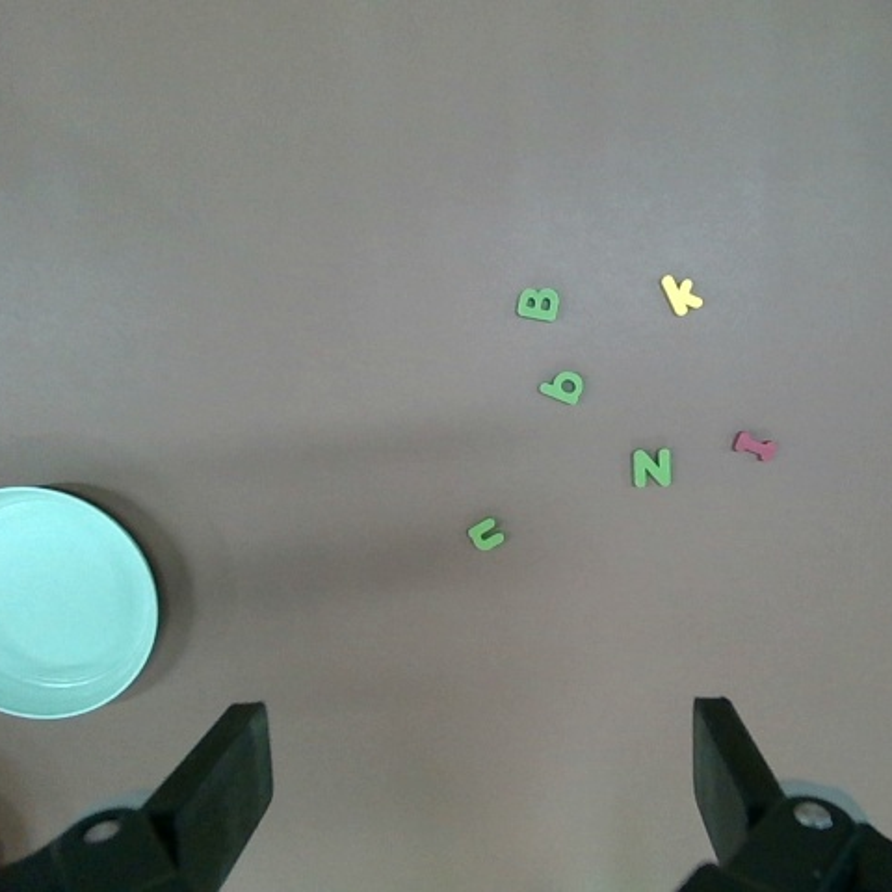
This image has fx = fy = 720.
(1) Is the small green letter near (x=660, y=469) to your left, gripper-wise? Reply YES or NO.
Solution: NO.
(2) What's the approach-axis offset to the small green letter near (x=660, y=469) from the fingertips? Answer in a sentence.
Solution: Looking down the gripper's axis, the fingertips are behind the small green letter near (x=660, y=469) by 42.9 centimeters.
